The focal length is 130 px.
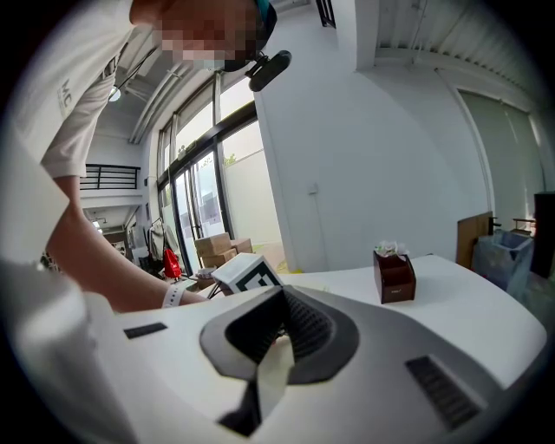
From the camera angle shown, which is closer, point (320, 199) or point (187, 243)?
point (320, 199)

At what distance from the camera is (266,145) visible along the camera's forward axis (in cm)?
119.9

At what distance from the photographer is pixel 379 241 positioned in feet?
3.009

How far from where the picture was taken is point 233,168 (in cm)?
180.7

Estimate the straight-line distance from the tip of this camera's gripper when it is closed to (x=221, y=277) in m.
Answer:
0.090

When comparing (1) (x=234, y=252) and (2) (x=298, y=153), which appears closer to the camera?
(2) (x=298, y=153)

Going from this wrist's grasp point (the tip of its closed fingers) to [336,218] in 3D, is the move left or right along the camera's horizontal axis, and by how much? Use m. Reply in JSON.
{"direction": "right", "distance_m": 0.459}

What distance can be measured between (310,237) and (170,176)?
332.6cm

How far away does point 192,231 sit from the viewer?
2.215m

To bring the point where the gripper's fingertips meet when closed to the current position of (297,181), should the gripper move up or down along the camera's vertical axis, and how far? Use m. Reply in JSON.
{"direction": "up", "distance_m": 0.390}

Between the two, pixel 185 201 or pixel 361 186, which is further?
pixel 185 201

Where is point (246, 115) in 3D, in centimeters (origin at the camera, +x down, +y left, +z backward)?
(-146.4, 48.6, -153.1)

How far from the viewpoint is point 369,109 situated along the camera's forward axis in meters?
0.810

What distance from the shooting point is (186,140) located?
2318 mm

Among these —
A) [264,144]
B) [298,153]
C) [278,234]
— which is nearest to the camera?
[298,153]

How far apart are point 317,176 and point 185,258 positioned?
10.068ft

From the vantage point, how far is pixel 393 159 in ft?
2.655

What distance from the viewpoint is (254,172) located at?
167.1cm

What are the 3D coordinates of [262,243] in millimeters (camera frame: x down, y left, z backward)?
(316, 254, -1731)

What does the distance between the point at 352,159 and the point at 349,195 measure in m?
0.303

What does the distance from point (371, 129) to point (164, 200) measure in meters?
4.354

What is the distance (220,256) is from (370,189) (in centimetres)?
135.3

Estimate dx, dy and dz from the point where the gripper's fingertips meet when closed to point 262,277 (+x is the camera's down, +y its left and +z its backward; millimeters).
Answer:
(25, 18, -59)

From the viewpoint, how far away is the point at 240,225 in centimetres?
183.6

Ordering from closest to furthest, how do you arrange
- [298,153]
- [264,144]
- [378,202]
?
[378,202] < [298,153] < [264,144]

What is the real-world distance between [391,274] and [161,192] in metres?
4.538

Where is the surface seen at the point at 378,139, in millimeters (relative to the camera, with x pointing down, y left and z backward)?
(-663, -799, -831)
